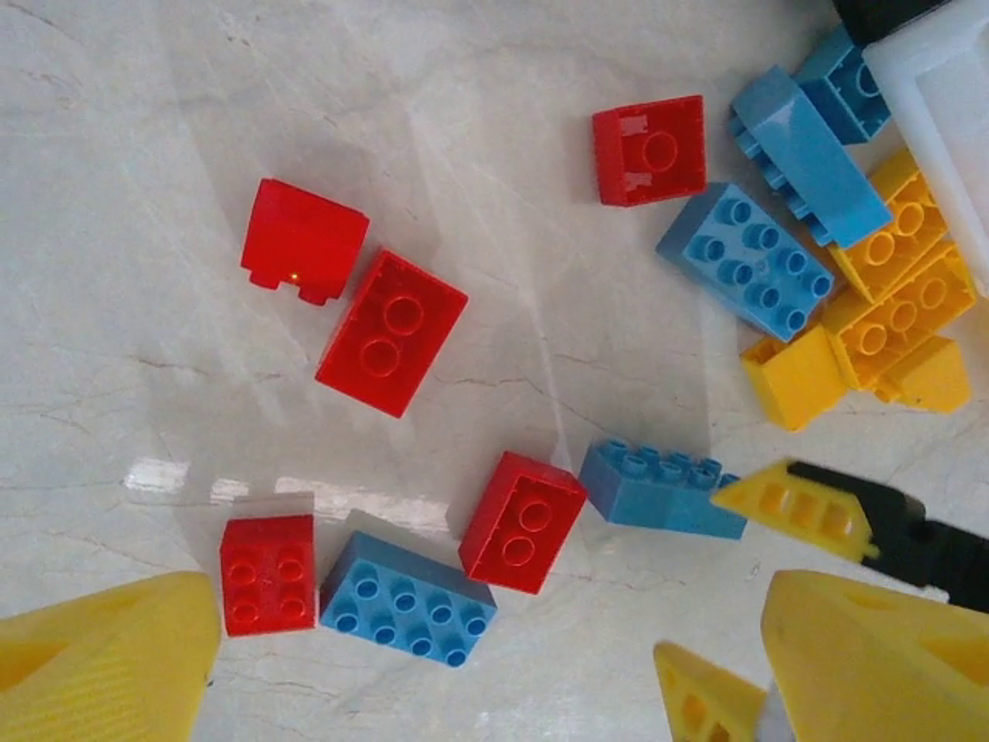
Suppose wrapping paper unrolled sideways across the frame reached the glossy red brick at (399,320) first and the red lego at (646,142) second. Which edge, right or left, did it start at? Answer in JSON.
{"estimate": "left"}
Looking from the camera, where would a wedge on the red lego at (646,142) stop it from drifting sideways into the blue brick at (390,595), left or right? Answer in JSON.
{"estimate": "left"}
